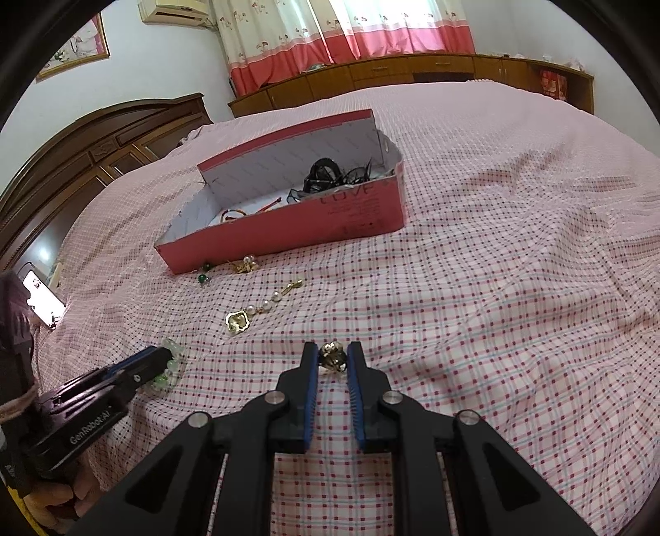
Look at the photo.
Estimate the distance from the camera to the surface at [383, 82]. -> Its depth is about 1.585m.
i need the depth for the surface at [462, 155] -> Roughly 0.265m.
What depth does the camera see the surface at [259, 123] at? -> 0.958m from the camera.
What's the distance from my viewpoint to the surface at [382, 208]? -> 0.194m.
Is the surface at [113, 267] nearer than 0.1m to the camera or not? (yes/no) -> no
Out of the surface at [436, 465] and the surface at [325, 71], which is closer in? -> The surface at [436, 465] is closer to the camera.
